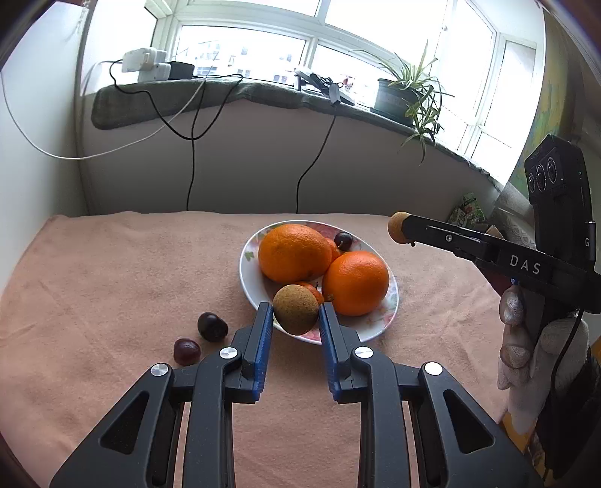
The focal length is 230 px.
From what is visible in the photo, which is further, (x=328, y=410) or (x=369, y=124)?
(x=369, y=124)

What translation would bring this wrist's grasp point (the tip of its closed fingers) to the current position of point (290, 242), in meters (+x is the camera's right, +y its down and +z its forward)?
(-0.004, -0.041, 0.075)

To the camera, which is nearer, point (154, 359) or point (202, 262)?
point (154, 359)

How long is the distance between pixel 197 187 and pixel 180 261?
23.4 centimetres

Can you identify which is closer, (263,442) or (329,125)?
(263,442)

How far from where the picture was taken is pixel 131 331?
165 millimetres

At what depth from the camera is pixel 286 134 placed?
41.4 cm

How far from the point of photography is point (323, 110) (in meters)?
0.401

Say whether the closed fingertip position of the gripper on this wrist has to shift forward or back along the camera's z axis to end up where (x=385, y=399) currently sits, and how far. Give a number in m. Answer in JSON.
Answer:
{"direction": "back", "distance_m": 0.076}

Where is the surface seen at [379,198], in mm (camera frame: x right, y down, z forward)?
(232, -142, 600)

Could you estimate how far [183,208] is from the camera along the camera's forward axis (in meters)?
0.438

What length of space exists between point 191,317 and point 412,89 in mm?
676

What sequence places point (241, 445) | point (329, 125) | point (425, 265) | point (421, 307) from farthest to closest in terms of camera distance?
point (329, 125)
point (425, 265)
point (421, 307)
point (241, 445)

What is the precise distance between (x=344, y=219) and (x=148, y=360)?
35.9 cm

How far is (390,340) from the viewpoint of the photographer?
0.732 ft

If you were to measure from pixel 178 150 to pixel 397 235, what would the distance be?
39.4 cm

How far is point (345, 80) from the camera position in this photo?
37.62 inches

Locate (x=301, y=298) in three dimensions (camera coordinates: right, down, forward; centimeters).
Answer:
(0.3, 2.5, 11.7)

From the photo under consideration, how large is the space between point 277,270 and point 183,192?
12.76 inches

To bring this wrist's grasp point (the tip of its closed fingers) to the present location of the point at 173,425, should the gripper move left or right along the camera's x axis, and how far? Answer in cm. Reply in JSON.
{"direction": "left", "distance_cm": 4.0}

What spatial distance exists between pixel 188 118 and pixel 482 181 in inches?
41.31

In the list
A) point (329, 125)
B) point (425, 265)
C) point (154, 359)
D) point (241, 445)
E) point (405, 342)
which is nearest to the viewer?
point (241, 445)

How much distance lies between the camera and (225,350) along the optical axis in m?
0.081

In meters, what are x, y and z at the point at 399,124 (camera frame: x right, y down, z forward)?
(0.256, -0.311, 0.472)

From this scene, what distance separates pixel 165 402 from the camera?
2.05 inches

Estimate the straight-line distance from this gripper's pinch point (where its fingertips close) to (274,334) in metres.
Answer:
0.089

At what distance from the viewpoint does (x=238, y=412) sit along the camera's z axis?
0.462 ft
